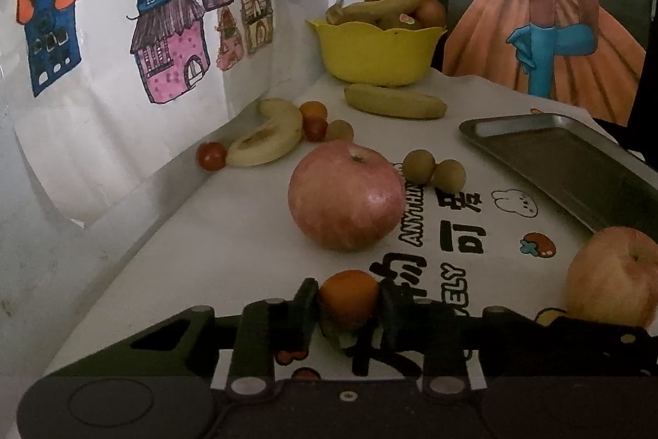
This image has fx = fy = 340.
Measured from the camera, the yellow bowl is 42 cm away.
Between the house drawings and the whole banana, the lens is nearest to the house drawings.
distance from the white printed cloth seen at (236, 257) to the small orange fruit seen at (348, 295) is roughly 9 cm
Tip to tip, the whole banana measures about 13 cm.
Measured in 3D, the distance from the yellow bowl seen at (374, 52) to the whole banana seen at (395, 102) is 10 cm.
